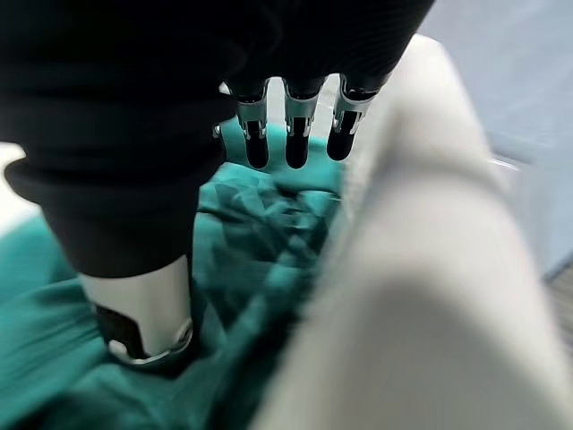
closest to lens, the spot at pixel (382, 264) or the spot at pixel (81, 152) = spot at pixel (81, 152)
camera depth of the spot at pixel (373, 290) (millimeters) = 87
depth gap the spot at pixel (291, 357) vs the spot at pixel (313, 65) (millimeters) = 32
